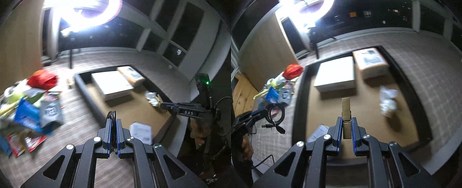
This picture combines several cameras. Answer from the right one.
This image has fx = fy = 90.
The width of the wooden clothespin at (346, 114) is 0.012 metres.
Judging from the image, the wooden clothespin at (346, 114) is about 0.060 metres long.
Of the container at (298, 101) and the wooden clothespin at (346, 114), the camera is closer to the wooden clothespin.
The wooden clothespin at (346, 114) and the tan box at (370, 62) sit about 0.186 metres from each other.
